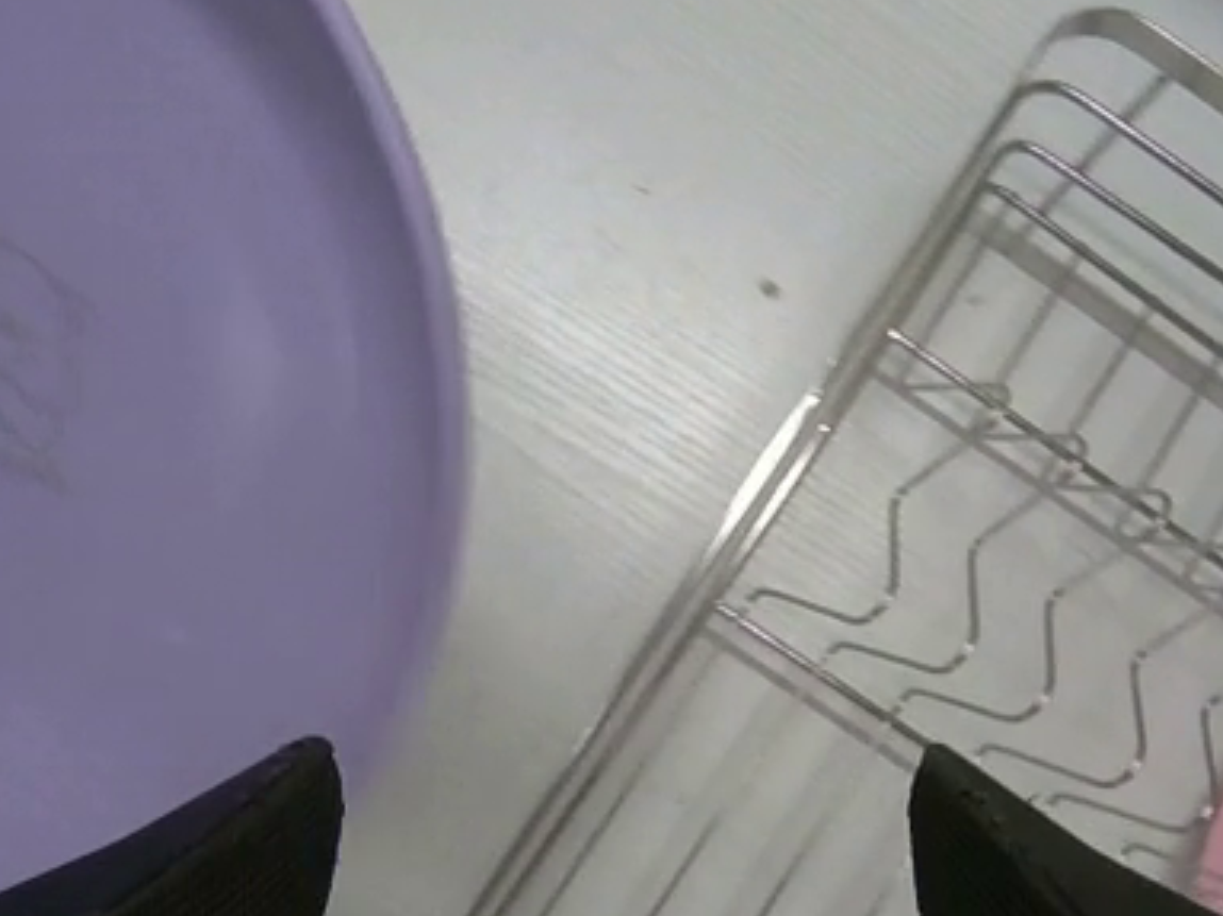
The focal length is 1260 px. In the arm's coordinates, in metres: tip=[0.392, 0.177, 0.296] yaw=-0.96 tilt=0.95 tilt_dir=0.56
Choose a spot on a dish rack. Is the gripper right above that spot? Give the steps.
Dish rack: pixel (1109, 477)
Where the gripper would land: (594, 731)
Gap right in the image ≈ 0.179 m
Gap up in the image ≈ 0.091 m
Image right, in the arm's axes = (cos(yaw), sin(yaw)) = (cos(-0.96), sin(-0.96)) = (0.574, -0.819)
Image up, in the arm's axes = (-sin(yaw), cos(yaw)) = (0.819, 0.574)
Move = gap right * image right + gap up * image up = 0.179 * (0.574, -0.819) + 0.091 * (0.819, 0.574) = (0.177, -0.094) m
Target = tip + move = (0.392, 0.177) + (0.177, -0.094) = (0.569, 0.083) m
Length of the move = sqrt(0.177^2 + (-0.094)^2) = 0.200 m
Lined up (within 0.02 m)? 0.200 >= 0.02, so no
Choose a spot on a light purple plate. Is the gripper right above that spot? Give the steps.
Light purple plate: pixel (59, 359)
Where the gripper would land: (594, 731)
Gap right in the image ≈ -0.096 m
Gap up in the image ≈ 0.066 m
Image right, in the arm's axes = (cos(yaw), sin(yaw)) = (cos(-0.96), sin(-0.96)) = (0.574, -0.819)
Image up, in the arm's axes = (-sin(yaw), cos(yaw)) = (0.819, 0.574)
Move = gap right * image right + gap up * image up = -0.096 * (0.574, -0.819) + 0.066 * (0.819, 0.574) = (-0.001, 0.117) m
Target = tip + move = (0.392, 0.177) + (-0.001, 0.117) = (0.391, 0.294) m
Length of the move = sqrt((-0.001)^2 + 0.117^2) = 0.117 m
Lined up (within 0.02 m)? 0.117 >= 0.02, so no
